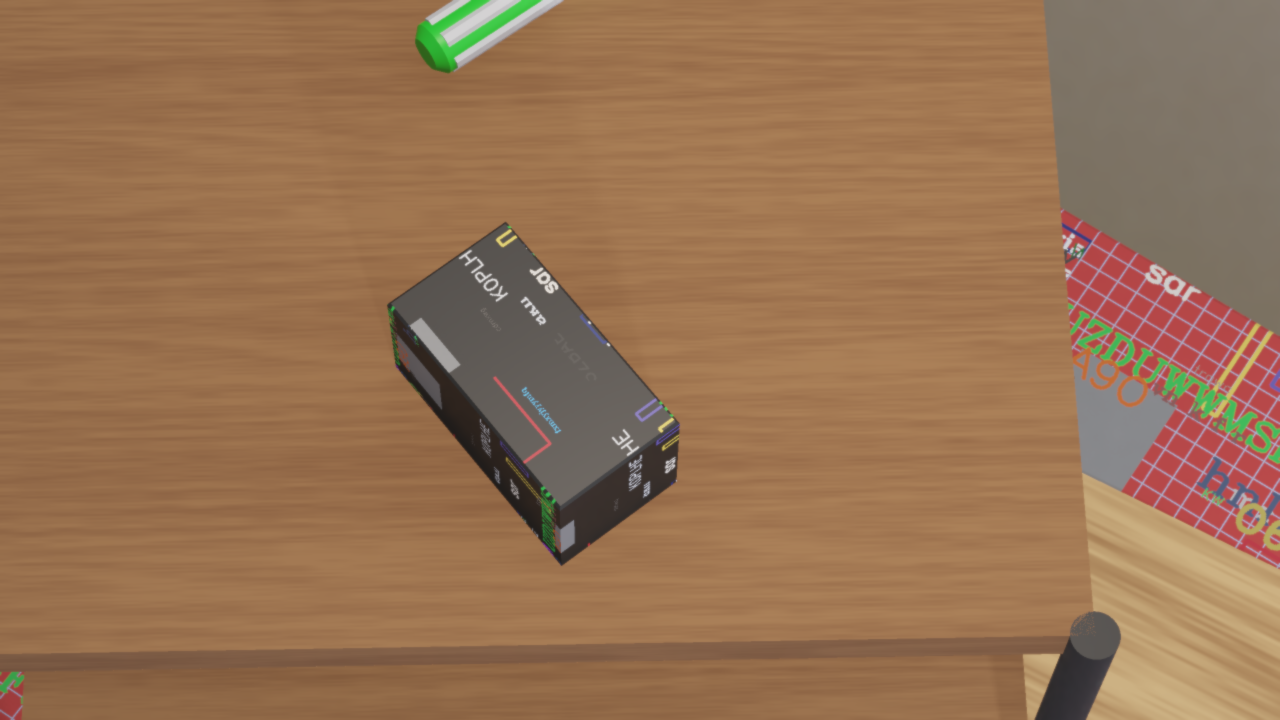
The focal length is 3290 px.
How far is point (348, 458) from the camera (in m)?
0.913
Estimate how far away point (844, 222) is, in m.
0.944
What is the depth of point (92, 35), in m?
0.966
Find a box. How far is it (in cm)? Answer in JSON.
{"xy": [534, 392], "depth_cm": 87.4}
